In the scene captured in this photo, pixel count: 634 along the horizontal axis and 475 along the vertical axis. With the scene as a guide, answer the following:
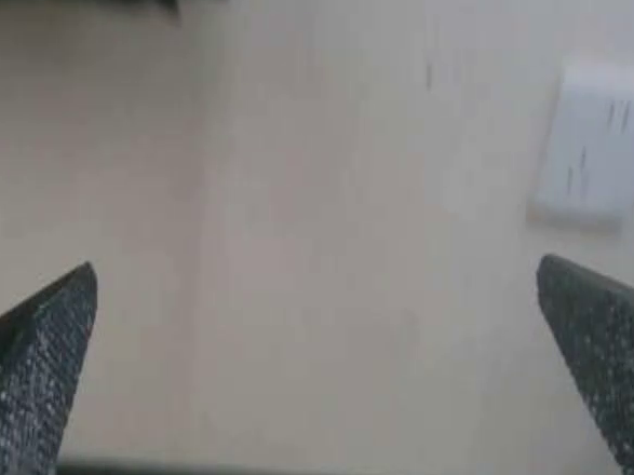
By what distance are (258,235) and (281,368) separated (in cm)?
10.9

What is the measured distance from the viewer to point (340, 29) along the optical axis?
409 millimetres

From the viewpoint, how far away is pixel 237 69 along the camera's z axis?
41.9 centimetres

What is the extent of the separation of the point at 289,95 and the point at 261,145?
40 mm

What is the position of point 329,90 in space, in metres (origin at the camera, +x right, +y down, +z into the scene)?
(0.009, -0.088, 0.426)

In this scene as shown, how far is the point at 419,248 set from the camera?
1.568 ft

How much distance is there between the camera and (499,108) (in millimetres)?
440

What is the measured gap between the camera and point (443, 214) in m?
0.468

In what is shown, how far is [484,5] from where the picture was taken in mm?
412

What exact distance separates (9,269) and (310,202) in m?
0.280

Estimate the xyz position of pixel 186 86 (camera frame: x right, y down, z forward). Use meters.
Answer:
(-0.106, -0.092, 0.421)

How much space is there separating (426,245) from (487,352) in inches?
4.41

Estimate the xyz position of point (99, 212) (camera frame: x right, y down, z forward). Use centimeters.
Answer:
(-19.2, -1.7, 44.9)

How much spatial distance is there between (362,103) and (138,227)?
0.210 m

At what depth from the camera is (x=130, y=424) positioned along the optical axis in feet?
1.703

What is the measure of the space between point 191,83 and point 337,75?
4.61 inches

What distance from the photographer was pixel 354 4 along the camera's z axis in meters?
0.403

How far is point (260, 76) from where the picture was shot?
42.2cm
